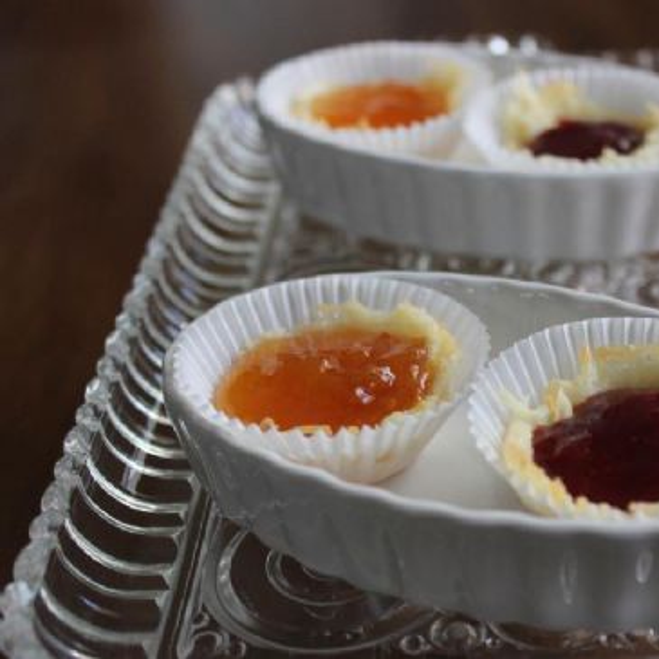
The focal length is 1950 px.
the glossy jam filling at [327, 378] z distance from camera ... 37.7 centimeters
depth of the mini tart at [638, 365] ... 37.5 centimeters
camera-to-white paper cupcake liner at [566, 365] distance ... 38.0 centimeters
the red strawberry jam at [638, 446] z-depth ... 35.3 centimeters
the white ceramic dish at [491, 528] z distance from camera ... 33.2 centimeters
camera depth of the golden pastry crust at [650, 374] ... 37.4 centimeters
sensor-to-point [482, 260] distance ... 47.7 centimeters
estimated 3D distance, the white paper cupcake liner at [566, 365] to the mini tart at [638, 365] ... 1.5 centimeters
